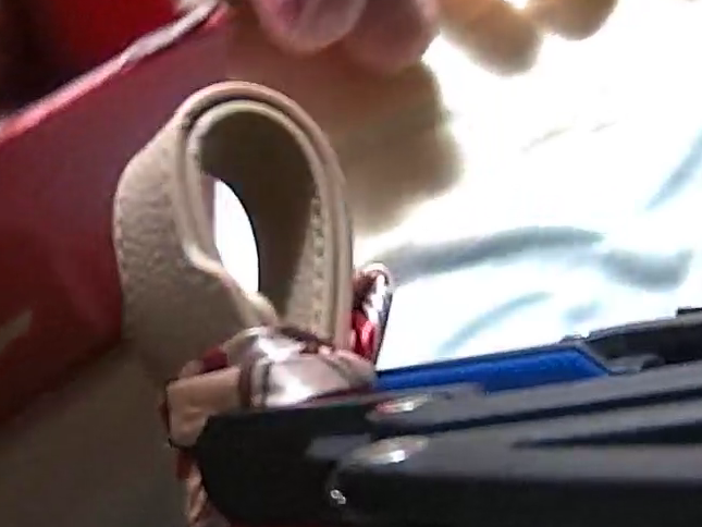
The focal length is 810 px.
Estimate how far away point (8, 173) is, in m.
0.17
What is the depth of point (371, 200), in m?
0.32
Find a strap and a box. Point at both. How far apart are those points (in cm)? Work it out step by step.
Strap: pixel (249, 137), depth ≈ 14.5 cm
Box: pixel (8, 290), depth ≈ 20.1 cm
Gap in the image plane ≈ 7.3 cm
Depth gap = 20.1 - 14.5 = 5.6 cm
Straight-line distance = sqrt(gap in the image plane^2 + depth gap^2) = sqrt(7.3^2 + 5.6^2) = 9.2 cm
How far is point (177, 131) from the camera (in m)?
0.13
